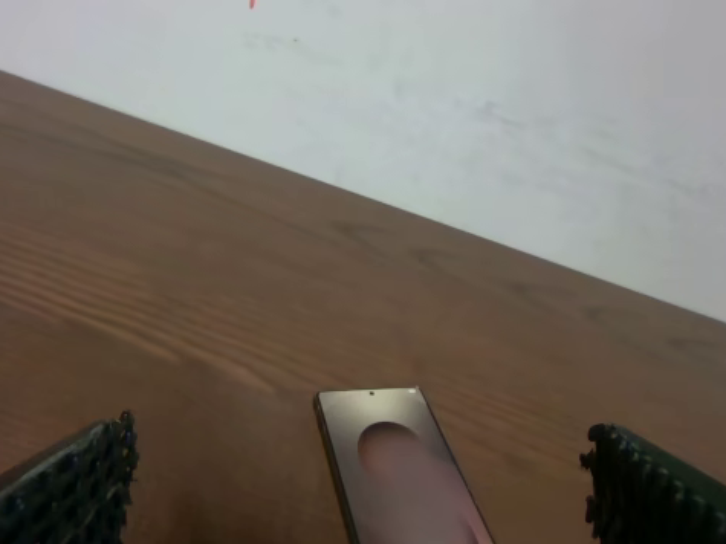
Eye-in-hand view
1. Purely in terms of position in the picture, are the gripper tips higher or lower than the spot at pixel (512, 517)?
higher
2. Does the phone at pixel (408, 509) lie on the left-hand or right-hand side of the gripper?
right
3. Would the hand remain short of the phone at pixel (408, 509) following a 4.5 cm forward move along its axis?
yep
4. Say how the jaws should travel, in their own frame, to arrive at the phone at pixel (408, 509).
right by 1.9 cm, down by 15.6 cm, forward by 11.2 cm
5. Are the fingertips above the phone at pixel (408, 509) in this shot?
yep
